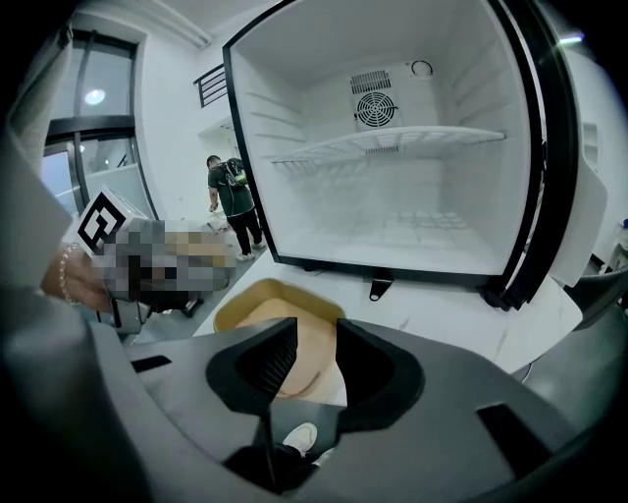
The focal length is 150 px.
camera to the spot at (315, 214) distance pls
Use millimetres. 387
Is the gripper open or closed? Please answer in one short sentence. The gripper is open.
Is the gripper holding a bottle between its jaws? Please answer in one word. No
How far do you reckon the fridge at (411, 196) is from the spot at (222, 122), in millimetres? 3453
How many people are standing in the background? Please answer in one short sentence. There is one person standing in the background.
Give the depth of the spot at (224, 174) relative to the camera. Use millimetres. 1539
